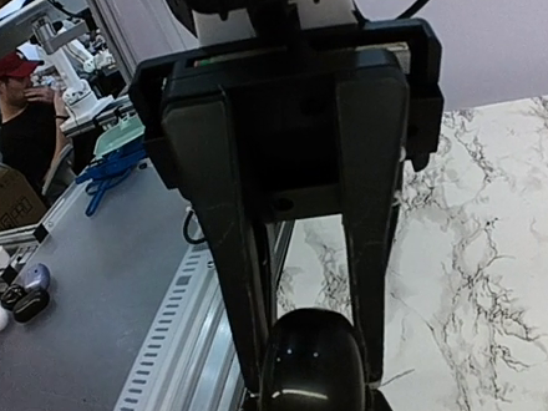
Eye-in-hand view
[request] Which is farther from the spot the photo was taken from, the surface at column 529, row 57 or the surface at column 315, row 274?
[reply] The surface at column 529, row 57
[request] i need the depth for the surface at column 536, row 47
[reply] About 54.4 centimeters
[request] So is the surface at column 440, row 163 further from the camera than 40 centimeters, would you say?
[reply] Yes
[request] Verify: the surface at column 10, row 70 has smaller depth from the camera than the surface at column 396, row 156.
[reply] No
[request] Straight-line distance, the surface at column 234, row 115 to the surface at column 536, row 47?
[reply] About 63.0 centimeters
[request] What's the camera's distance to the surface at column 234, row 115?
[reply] About 11.9 centimeters
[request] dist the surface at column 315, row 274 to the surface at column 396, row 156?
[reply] About 33.2 centimeters
